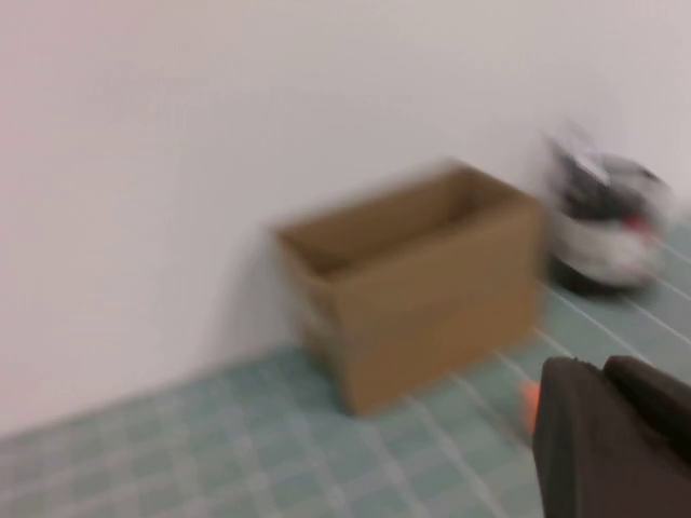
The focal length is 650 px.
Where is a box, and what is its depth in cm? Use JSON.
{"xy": [416, 277], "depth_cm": 50.0}
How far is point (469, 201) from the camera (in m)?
0.599
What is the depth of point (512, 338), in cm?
58.0
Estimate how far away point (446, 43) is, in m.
0.549
